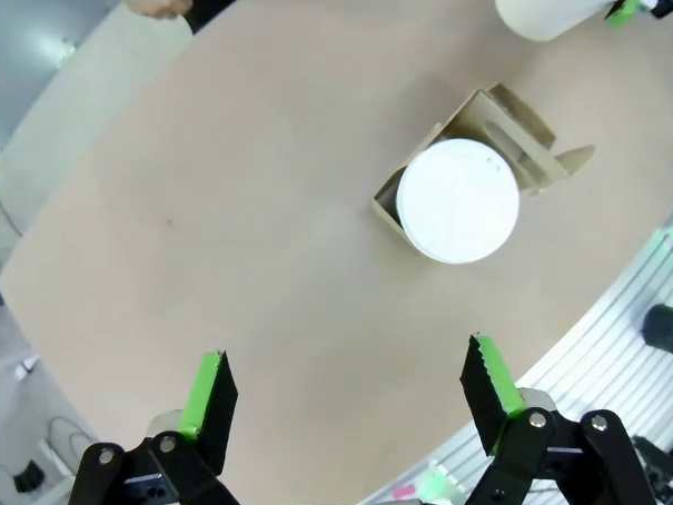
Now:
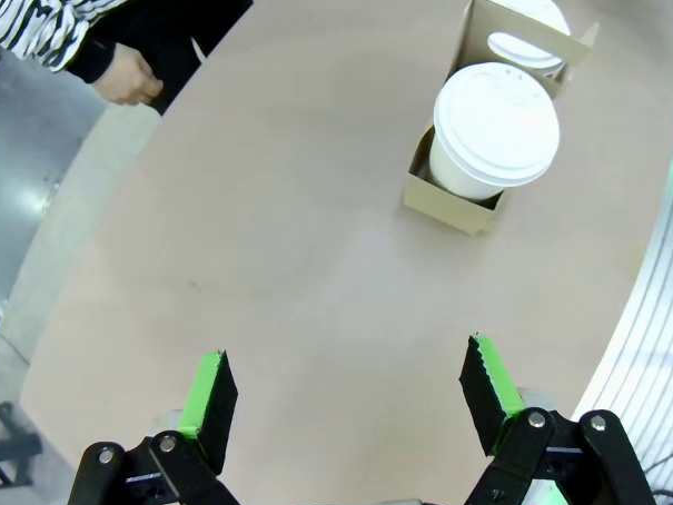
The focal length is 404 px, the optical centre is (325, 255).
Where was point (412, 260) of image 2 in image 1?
[363, 260]
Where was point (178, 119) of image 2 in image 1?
[194, 55]
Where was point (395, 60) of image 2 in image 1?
[415, 62]
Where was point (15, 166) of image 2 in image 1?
[36, 22]
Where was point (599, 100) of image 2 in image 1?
[598, 167]
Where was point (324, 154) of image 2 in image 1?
[316, 136]
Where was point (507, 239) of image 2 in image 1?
[455, 268]
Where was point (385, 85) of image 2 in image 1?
[396, 85]
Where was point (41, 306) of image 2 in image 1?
[32, 164]
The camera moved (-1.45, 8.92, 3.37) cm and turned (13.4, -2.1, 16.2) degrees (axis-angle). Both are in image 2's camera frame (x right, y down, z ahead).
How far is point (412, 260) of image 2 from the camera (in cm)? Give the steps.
Match in image 1: (363, 260)
Lens distortion: small
Without the rotation = (363, 260) rotated by (-13.4, 2.1, -16.2) degrees = (393, 342)
Parallax in y = 342 − 260 = 82 px
Pixels from centre = 342 − 255 = 87 px
Depth = (focal length × move down − pixels from centre × move ahead) / parallax = (404 × 8.92 − 87 × 3.37) / 82 = (3603.68 − 293.19) / 82 = 3310.49 / 82 = 40.4 cm
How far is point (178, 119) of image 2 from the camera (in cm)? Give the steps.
Match in image 1: (194, 55)
Lens distortion: too large to triangulate
Estimated depth ≈ 47.8 cm
